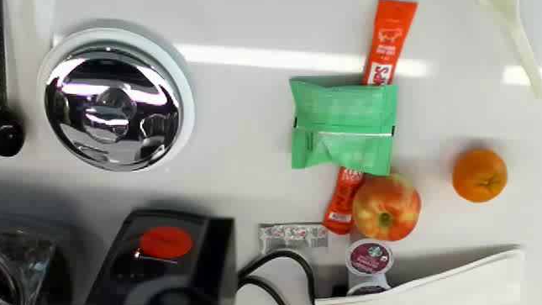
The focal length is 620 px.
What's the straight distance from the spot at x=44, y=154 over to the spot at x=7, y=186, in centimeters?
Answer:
6.2 centimeters.
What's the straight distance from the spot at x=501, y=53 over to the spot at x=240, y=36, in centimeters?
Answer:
23.6 centimeters.
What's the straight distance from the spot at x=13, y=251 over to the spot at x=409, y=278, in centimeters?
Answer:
41.6 centimeters.
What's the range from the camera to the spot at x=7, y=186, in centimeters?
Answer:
66.0 centimeters.
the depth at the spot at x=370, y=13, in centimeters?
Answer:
54.8 centimeters.
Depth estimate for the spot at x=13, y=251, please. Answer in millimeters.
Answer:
579 millimeters.
